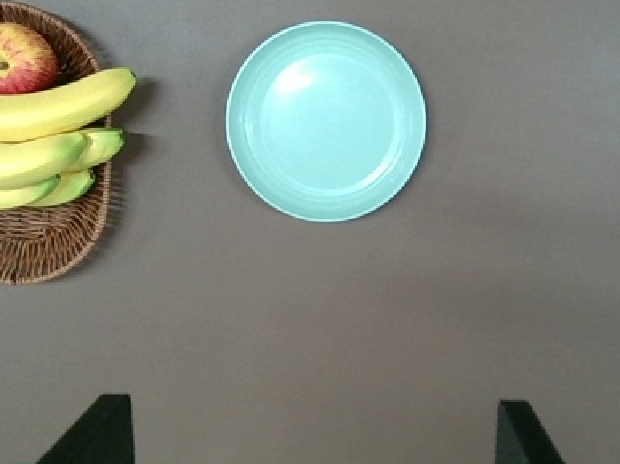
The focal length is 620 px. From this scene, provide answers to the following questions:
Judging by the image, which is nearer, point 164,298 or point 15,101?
point 15,101

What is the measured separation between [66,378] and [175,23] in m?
0.409

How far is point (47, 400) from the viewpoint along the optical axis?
727 millimetres

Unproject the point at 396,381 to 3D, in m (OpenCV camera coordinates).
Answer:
(0.098, 0.167, 0.697)

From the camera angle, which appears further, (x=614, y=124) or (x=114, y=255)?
(x=114, y=255)

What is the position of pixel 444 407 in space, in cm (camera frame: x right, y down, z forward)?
(15.2, 19.7, 70.0)

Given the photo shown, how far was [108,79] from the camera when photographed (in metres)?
0.586

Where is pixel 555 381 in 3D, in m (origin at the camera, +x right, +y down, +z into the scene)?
(0.275, 0.168, 0.686)

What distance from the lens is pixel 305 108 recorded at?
633 millimetres

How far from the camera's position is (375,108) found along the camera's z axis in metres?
0.628

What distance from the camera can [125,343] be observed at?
70.6 cm

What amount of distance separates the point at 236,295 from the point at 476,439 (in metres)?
0.318

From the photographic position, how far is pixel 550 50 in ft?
2.002

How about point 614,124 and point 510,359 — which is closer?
point 614,124

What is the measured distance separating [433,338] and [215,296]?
0.796 ft

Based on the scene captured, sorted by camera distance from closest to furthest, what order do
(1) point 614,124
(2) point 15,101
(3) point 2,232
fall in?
(2) point 15,101
(1) point 614,124
(3) point 2,232

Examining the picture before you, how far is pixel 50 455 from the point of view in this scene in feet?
0.414

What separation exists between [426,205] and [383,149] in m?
0.076

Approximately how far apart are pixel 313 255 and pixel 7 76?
0.339 meters

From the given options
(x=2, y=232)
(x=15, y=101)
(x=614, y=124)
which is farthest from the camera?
(x=2, y=232)

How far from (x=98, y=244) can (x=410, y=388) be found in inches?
14.81

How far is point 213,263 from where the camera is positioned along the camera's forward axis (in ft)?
2.229

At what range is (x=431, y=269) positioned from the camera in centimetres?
66.6
